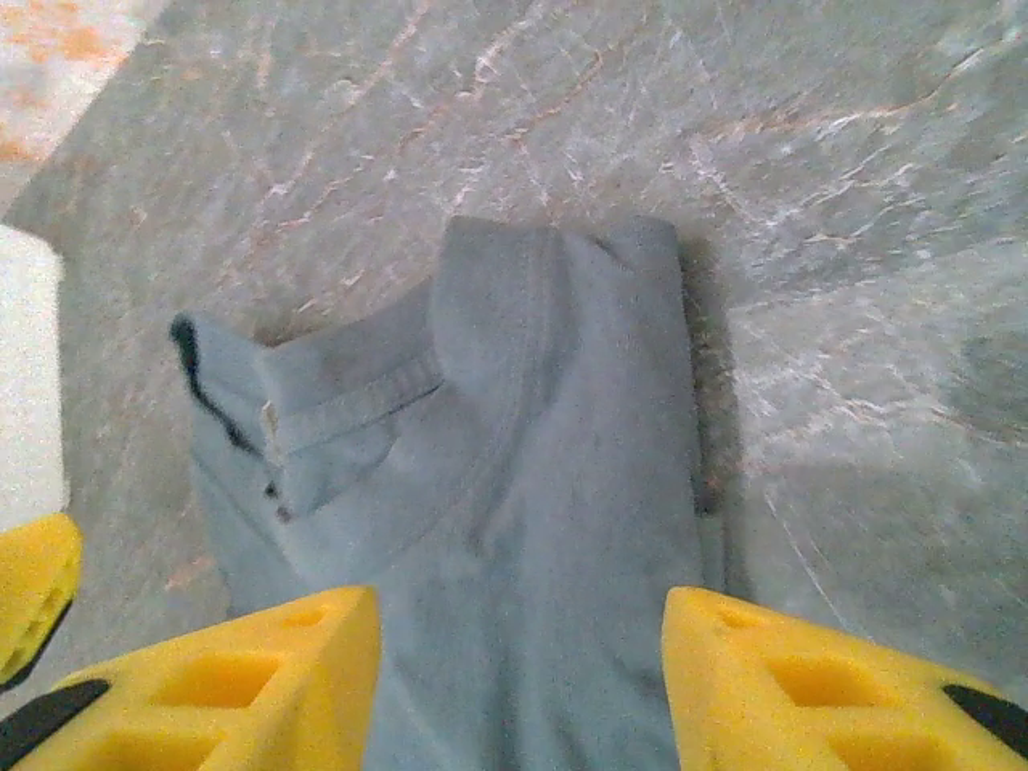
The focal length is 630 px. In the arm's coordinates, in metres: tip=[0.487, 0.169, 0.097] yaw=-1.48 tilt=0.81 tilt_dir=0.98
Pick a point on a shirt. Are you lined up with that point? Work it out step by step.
Shirt: pixel (546, 466)
Where the gripper would land if lowered vertically: (718, 530)
Error right in the image ≈ -0.039 m
Error up in the image ≈ 0.014 m
Image right, in the arm's axes = (cos(yaw), sin(yaw)) = (cos(-1.48), sin(-1.48)) = (0.091, -0.996)
Image up, in the arm's axes = (-sin(yaw), cos(yaw)) = (0.996, 0.091)
Move = error right · image right + error up · image up = -0.039 · (0.091, -0.996) + 0.014 · (0.996, 0.091) = (0.010, 0.040) m
New position = tip + move = (0.487, 0.169) + (0.010, 0.040) = (0.497, 0.209) m
Length of the move = √(0.010² + 0.040²) = 0.041 m
Lined up (within 0.02 m)? 0.041 ≥ 0.02, so no
